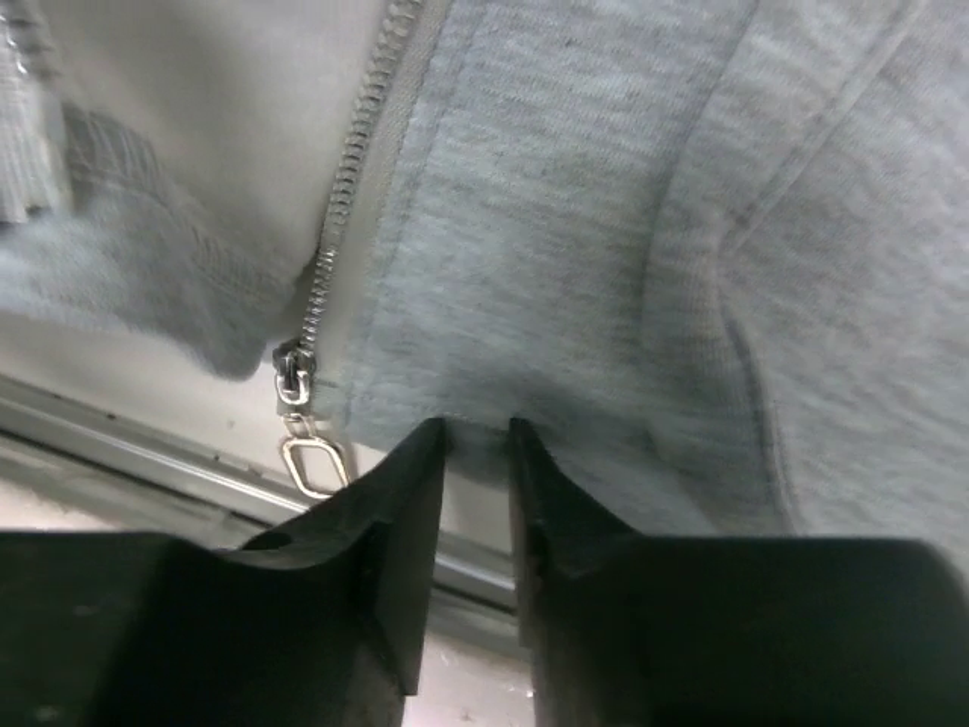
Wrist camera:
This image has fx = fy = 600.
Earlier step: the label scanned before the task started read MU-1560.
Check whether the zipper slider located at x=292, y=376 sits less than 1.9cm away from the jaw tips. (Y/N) N
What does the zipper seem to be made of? Silvery metal
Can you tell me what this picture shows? A close-up from above of a grey garment with a zipper running along it, with the dark jaws of a gripper reaching in from the bottom edge.
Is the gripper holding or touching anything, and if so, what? Nothing held; possibly touching the grey fabric
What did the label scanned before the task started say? The label read MU-1560.
